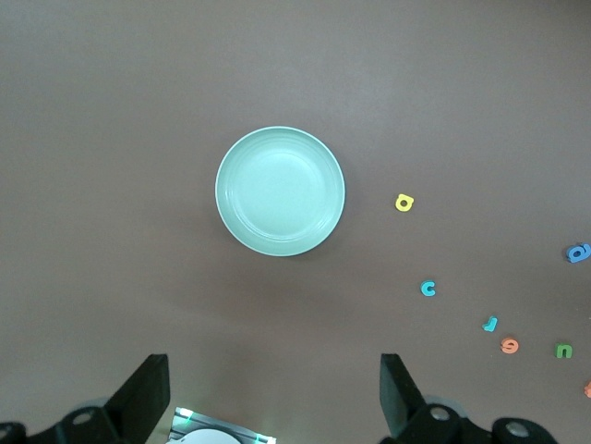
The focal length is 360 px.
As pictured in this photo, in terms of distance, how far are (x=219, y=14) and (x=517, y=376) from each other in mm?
757

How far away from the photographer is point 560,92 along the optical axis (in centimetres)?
51.3

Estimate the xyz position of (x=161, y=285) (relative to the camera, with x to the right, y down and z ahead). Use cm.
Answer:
(-23.5, 10.1, 61.2)

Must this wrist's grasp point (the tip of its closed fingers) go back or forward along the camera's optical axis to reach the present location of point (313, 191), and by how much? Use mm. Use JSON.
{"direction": "forward", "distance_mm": 393}

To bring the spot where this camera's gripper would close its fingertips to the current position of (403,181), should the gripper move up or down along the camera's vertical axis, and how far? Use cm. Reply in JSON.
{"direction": "up", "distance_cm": 13.1}

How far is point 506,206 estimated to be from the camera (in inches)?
21.68

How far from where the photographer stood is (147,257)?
1.978 feet

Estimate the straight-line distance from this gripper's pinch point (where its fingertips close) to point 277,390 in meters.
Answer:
0.530

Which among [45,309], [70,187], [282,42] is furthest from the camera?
[45,309]

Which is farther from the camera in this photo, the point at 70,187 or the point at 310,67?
the point at 70,187

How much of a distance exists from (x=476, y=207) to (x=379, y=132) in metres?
0.191

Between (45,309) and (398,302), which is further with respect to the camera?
(45,309)

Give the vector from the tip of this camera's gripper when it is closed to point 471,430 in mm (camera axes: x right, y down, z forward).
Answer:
(60, -3, -62)

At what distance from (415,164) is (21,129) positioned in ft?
2.058

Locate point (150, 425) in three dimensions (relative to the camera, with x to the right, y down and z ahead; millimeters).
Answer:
(-54, 73, 130)

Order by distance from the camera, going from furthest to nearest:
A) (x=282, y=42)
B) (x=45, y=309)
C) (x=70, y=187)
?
(x=45, y=309), (x=70, y=187), (x=282, y=42)

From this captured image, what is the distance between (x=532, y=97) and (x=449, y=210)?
19.8 centimetres

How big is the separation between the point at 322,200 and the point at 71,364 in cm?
55.3

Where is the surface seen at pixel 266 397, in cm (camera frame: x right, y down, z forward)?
(-5.8, 30.9, 64.4)

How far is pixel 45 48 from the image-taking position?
1.783 ft

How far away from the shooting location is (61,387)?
0.667 metres

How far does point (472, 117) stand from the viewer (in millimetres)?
527

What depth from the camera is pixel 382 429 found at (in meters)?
0.644

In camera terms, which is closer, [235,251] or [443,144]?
[443,144]

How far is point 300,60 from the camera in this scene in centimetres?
52.6

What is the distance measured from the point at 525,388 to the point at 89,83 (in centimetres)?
87.7

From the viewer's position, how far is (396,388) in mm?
122
